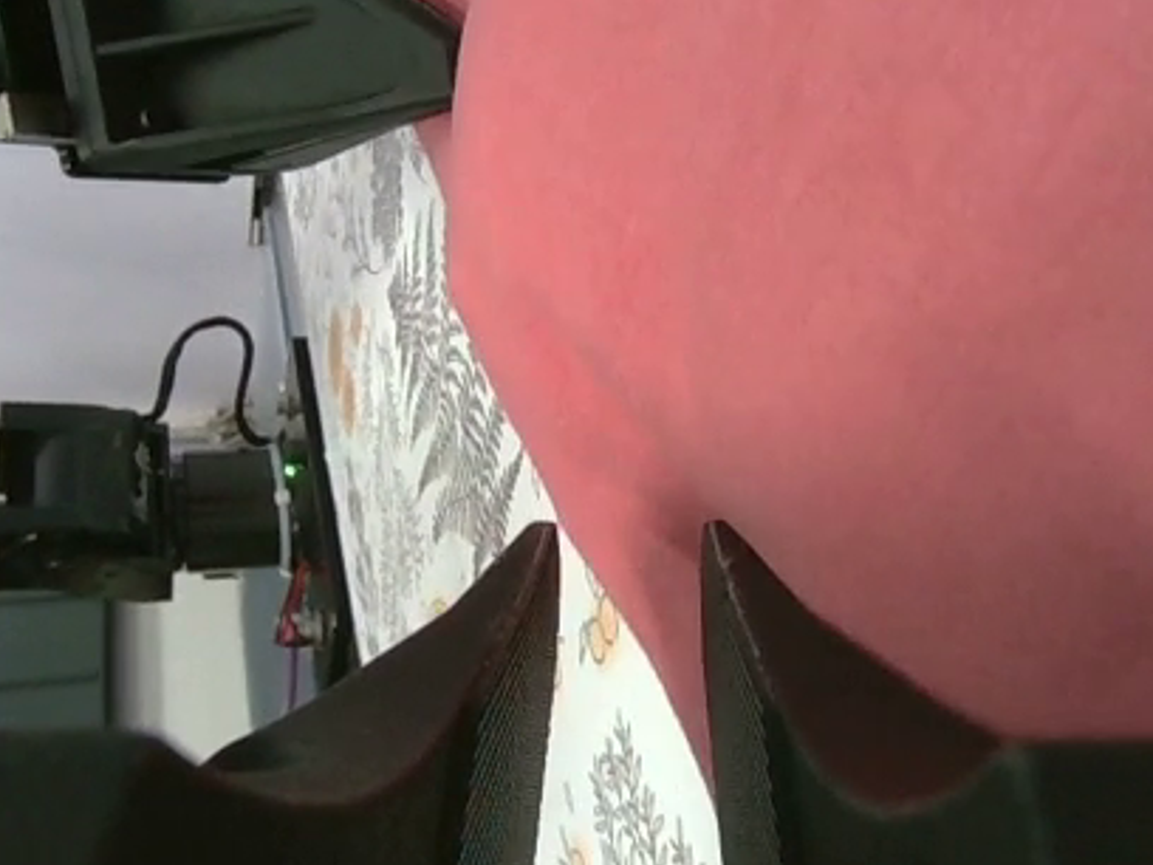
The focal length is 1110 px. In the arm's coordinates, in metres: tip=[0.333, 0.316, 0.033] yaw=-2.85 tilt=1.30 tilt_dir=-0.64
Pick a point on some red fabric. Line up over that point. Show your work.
Red fabric: pixel (987, 148)
Going straight down, the gripper lands at: (694, 539)
Gap right in the picture ≈ 0.055 m
Gap up in the picture ≈ 0.042 m
Picture right, in the arm's axes = (cos(yaw), sin(yaw)) = (cos(-2.85), sin(-2.85)) = (-0.958, -0.287)
Picture up, in the arm's axes = (-sin(yaw), cos(yaw)) = (0.287, -0.958)
Move = gap right * picture right + gap up * picture up = 0.055 * (-0.958, -0.287) + 0.042 * (0.287, -0.958) = (-0.041, -0.056) m
Target = tip + move = (0.333, 0.316) + (-0.041, -0.056) = (0.292, 0.260) m
Length of the move = sqrt((-0.041)^2 + (-0.056)^2) = 0.069 m
Lined up before moving (within 0.02 m)? 0.069 >= 0.02, so no
